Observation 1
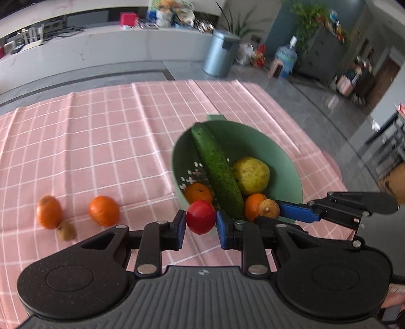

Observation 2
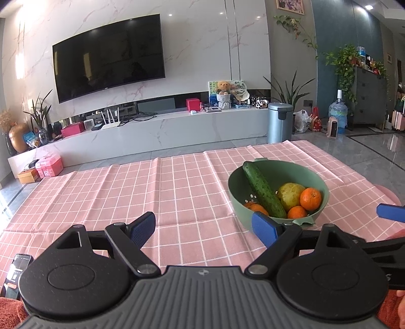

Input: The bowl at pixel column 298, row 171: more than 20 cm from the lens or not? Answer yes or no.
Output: Yes.
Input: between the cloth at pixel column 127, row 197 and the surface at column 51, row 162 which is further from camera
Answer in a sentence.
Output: Measured from the camera, the farther of the cloth at pixel column 127, row 197 and the surface at column 51, row 162 is the surface at column 51, row 162.
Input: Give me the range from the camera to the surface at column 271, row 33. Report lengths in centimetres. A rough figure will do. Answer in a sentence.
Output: Measured from the camera, the surface at column 271, row 33 is 166 cm away.
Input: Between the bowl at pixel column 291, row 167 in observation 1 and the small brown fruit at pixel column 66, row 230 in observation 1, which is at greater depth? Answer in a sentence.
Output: Comparing the bowl at pixel column 291, row 167 in observation 1 with the small brown fruit at pixel column 66, row 230 in observation 1, the object at greater depth is the bowl.
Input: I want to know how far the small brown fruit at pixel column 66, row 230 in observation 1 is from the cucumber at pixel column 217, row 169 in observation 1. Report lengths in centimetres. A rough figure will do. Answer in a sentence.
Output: Going straight from the small brown fruit at pixel column 66, row 230 in observation 1 to the cucumber at pixel column 217, row 169 in observation 1 covers 22 cm.
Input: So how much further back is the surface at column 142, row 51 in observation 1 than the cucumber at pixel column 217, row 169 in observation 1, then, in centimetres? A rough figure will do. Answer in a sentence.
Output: Relative to the camera, the surface at column 142, row 51 in observation 1 is deeper than the cucumber at pixel column 217, row 169 in observation 1 by 104 cm.
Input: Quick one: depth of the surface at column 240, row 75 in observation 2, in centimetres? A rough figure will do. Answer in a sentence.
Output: Relative to the camera, the surface at column 240, row 75 in observation 2 sits at a depth of 185 cm.
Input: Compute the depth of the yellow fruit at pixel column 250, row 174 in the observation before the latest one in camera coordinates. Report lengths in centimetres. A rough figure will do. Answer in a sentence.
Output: The picture puts the yellow fruit at pixel column 250, row 174 in the observation before the latest one at a depth of 28 cm.
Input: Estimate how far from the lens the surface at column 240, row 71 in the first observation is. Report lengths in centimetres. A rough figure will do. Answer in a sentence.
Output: From where the picture was taken, the surface at column 240, row 71 in the first observation is about 173 cm away.
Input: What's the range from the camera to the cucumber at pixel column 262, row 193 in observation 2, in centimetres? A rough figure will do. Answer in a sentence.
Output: In camera coordinates, the cucumber at pixel column 262, row 193 in observation 2 has a depth of 34 cm.
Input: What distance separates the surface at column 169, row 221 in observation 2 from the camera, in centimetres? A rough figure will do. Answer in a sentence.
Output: The surface at column 169, row 221 in observation 2 has a depth from the camera of 38 cm.
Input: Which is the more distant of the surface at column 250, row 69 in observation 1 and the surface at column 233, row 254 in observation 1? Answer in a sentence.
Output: Comparing how far the surface at column 250, row 69 in observation 1 and the surface at column 233, row 254 in observation 1 are from the camera, the farther is the surface at column 250, row 69 in observation 1.
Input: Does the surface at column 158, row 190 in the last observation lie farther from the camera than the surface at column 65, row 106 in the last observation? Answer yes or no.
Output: No.
